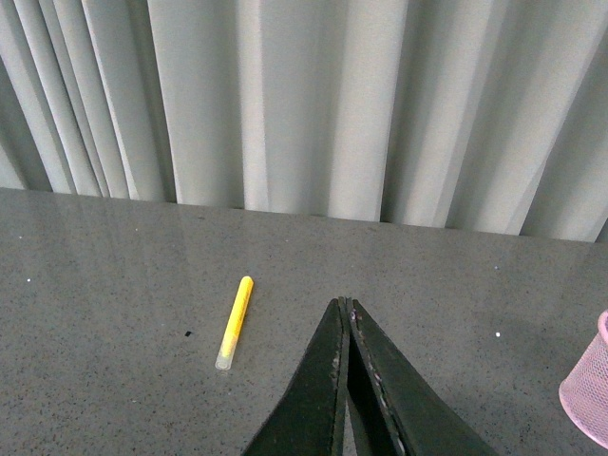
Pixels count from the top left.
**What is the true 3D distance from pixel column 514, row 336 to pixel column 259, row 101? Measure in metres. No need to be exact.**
0.45

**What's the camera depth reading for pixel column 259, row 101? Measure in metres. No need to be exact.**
0.55

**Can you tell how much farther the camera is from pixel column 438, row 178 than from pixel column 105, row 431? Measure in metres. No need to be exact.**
0.27

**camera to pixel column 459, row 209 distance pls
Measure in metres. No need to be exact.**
0.66

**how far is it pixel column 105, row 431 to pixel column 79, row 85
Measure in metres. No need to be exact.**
0.48

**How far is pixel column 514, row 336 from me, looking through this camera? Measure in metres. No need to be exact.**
0.44

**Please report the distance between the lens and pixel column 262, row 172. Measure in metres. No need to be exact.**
0.62

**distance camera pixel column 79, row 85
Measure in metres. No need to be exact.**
0.55

